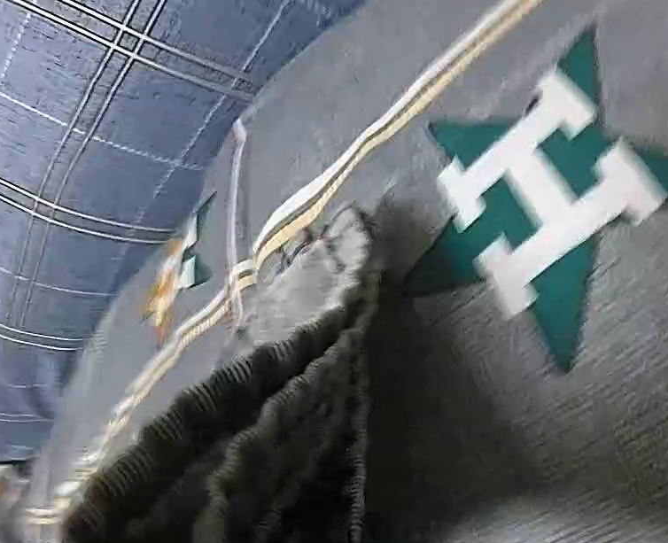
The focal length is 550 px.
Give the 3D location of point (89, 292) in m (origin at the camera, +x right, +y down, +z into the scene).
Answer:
(-0.213, 0.012, 0.445)

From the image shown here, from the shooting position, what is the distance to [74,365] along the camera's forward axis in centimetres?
49.4

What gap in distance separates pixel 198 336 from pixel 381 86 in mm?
153

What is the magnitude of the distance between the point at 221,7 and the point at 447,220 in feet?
0.748

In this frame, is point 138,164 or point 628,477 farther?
point 138,164

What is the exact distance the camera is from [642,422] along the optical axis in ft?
0.353

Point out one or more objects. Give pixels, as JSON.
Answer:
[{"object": "grey ribbed-knit pants", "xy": [250, 433]}]

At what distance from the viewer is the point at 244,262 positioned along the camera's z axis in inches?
10.23

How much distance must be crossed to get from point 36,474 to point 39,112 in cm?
44.3

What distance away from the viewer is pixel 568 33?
156 mm

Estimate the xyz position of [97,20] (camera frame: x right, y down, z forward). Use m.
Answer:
(-0.149, -0.168, 0.301)

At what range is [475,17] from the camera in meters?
0.192

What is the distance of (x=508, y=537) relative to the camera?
12.2 cm

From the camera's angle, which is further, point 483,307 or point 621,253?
point 483,307

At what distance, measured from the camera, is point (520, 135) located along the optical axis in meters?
0.158

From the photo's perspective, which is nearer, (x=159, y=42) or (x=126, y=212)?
(x=159, y=42)

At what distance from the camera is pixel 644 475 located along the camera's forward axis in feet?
0.338

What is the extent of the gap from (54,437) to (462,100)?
1.750 ft
